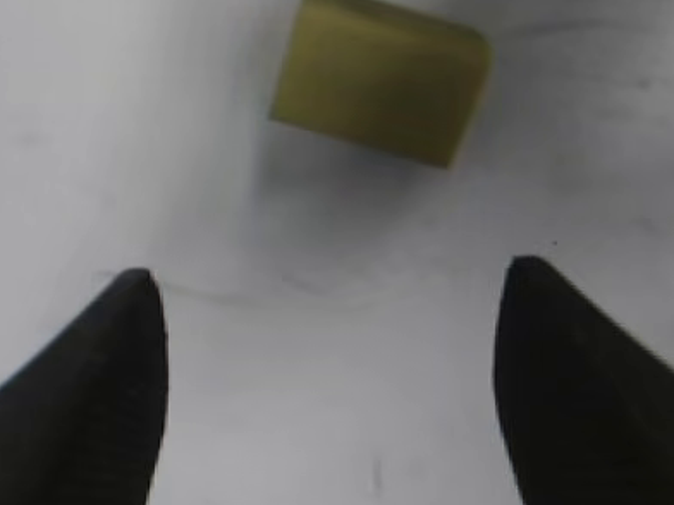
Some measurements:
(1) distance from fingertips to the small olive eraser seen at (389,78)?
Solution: 1.5 inches
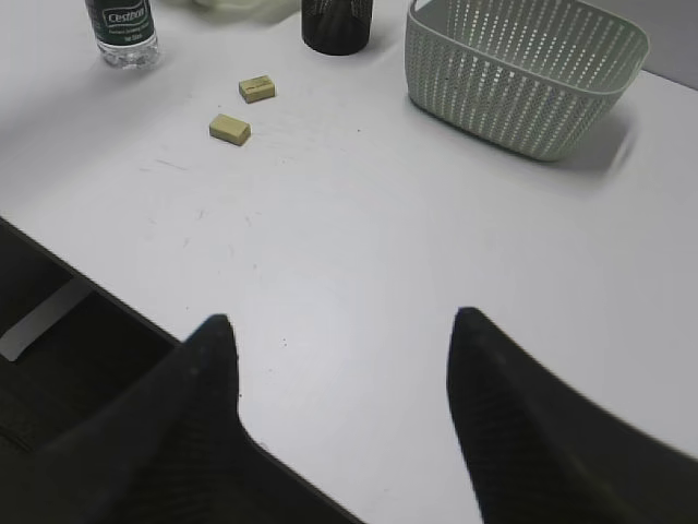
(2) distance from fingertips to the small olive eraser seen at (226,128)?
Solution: 16.2 inches
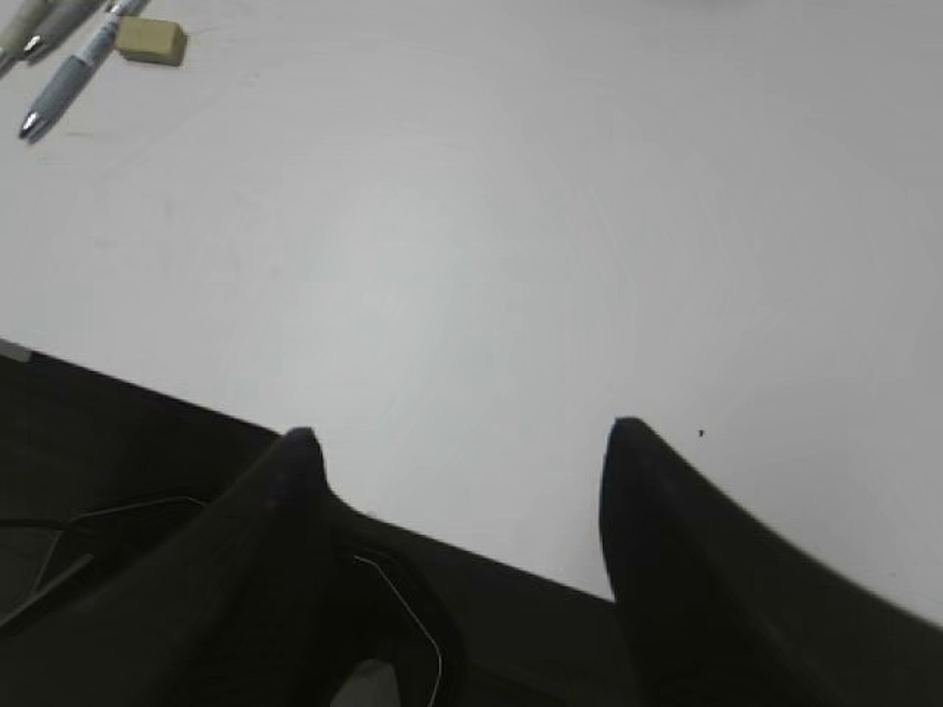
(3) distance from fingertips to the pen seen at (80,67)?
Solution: 15.7 inches
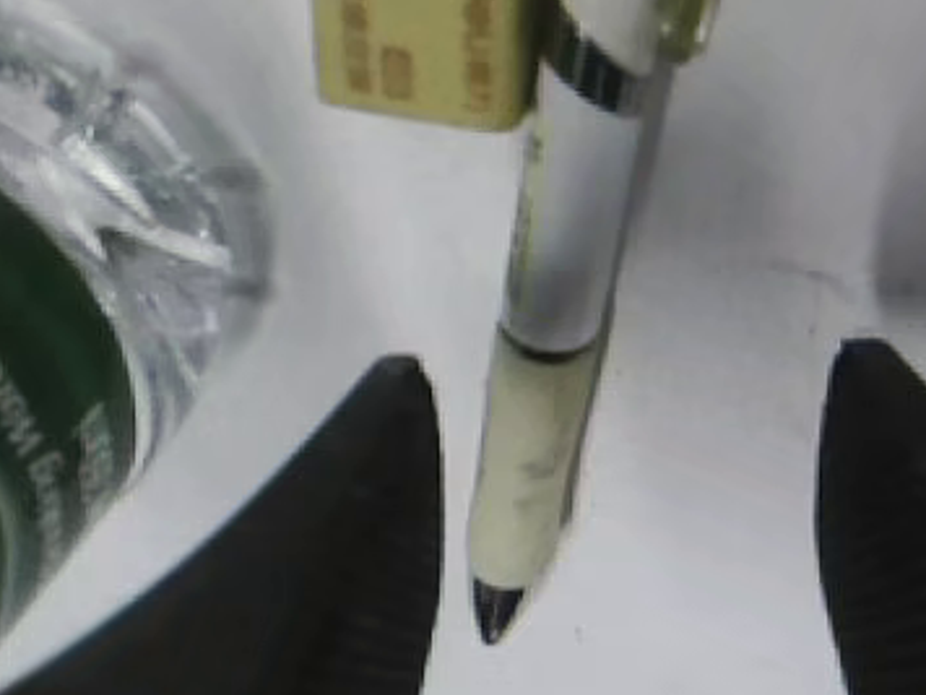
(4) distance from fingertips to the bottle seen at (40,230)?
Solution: 2.4 inches
